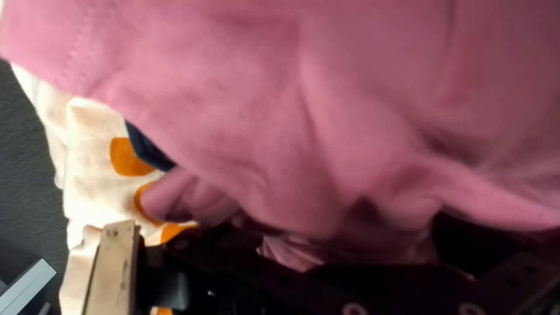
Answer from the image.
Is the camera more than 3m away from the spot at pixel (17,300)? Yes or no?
No

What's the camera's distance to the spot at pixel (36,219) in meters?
1.36

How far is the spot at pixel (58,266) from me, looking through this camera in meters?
1.49

